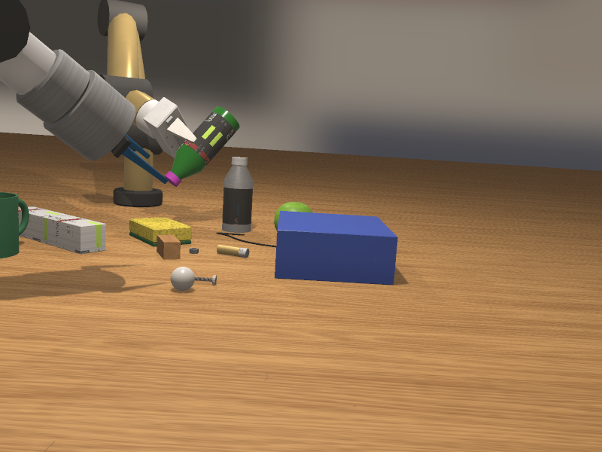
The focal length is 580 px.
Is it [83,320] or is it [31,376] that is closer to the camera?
[31,376]

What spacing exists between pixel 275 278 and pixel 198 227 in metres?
0.384

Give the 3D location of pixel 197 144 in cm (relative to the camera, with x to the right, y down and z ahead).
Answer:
(-19.4, -15.3, 109.7)

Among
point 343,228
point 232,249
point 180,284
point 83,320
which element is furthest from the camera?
point 232,249

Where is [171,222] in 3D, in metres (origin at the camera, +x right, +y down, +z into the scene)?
(-0.219, -0.006, 0.994)

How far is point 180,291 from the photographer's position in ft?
2.282

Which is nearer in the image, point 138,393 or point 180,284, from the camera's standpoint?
point 138,393

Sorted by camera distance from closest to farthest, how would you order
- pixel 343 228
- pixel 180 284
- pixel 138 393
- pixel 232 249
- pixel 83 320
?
pixel 138 393 → pixel 83 320 → pixel 180 284 → pixel 343 228 → pixel 232 249

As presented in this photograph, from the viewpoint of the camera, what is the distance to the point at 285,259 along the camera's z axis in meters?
0.781

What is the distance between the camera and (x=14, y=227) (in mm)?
814

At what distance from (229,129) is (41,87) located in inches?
21.69

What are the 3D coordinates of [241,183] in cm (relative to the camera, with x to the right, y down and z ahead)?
(-11.0, -7.9, 108.8)

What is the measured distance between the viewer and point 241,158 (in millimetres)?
1092

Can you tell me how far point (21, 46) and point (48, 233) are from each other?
39.9 centimetres

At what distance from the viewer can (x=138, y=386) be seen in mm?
442

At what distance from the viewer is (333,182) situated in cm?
231.4

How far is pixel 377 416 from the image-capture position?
0.420 metres

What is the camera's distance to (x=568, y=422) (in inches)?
16.88

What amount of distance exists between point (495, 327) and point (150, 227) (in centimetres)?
55.6

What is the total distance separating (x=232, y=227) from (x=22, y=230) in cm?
36.5

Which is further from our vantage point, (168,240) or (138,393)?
(168,240)

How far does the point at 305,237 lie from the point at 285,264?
4.5 centimetres

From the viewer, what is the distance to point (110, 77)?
1.150 meters
